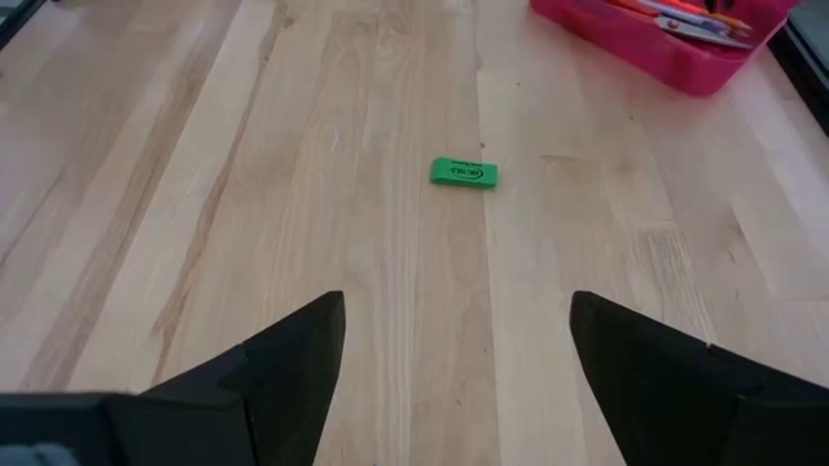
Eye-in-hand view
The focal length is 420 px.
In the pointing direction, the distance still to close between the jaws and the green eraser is 8.2 inches.
